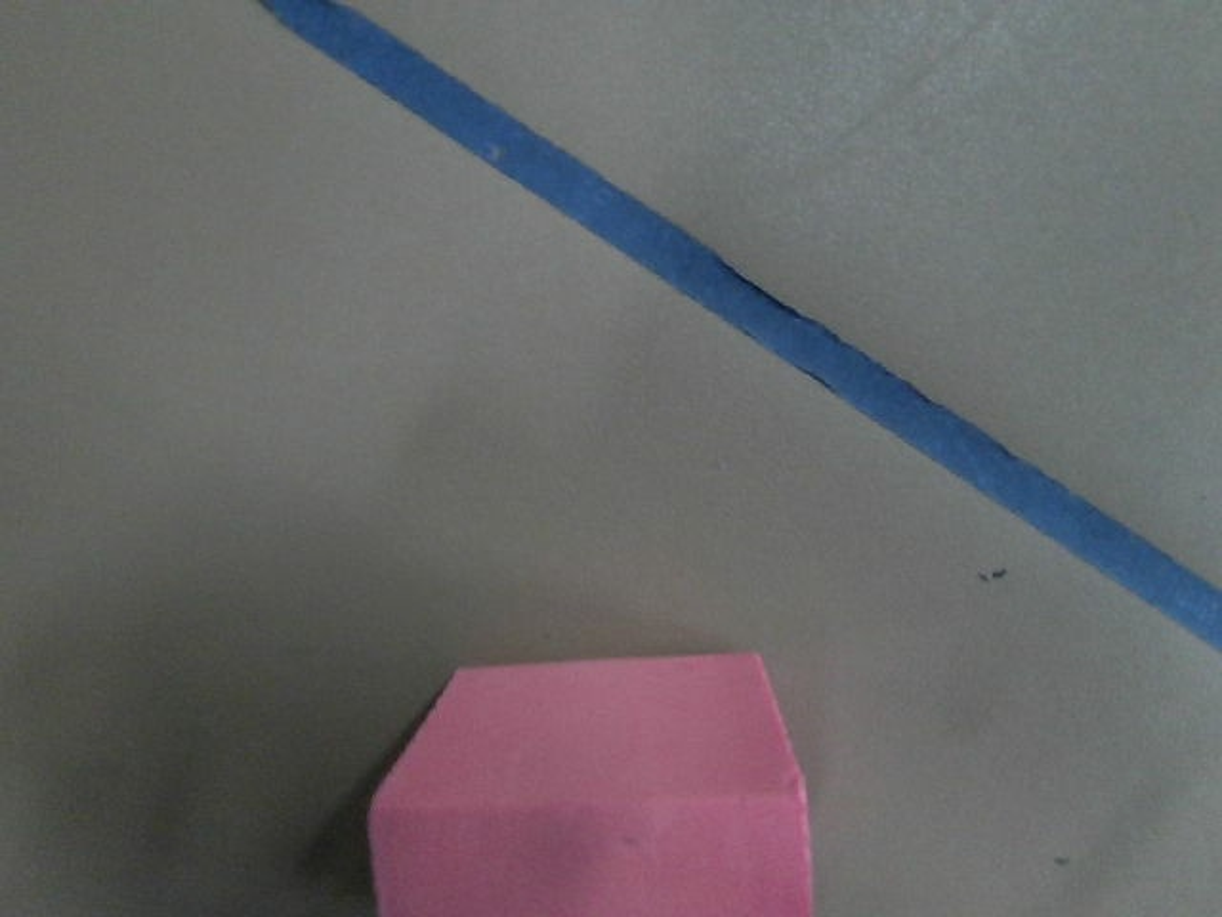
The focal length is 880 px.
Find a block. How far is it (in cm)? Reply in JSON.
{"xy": [604, 788], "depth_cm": 12.9}
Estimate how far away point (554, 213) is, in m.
0.172
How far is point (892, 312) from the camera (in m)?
0.174
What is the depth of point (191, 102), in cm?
17.1
